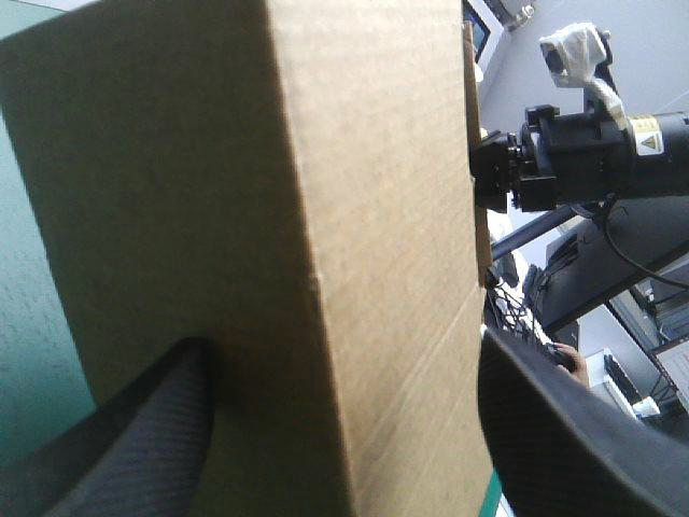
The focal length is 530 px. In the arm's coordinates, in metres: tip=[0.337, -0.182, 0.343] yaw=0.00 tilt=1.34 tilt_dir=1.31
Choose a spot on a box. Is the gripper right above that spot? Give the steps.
Box: at (244, 169)
Spot straight below the gripper: (347, 371)
Gap right in the picture ~ -0.047 m
Gap up in the picture ~ 0.012 m
Picture right, in the arm's axes = (cos(yaw), sin(yaw)) = (cos(0.00), sin(0.00)) = (1.000, 0.000)
Picture up, in the arm's axes = (-sin(yaw), cos(yaw)) = (0.000, 1.000)
Move = gap right * picture right + gap up * picture up = -0.047 * (1.000, 0.000) + 0.012 * (0.000, 1.000) = (-0.047, 0.012) m
Goal = tip + move = (0.337, -0.182) + (-0.047, 0.012) = (0.290, -0.170) m
Distance to move = sqrt((-0.047)**2 + 0.012**2) = 0.049 m
Lined up (within 0.02 m)? 0.049 >= 0.02, so no
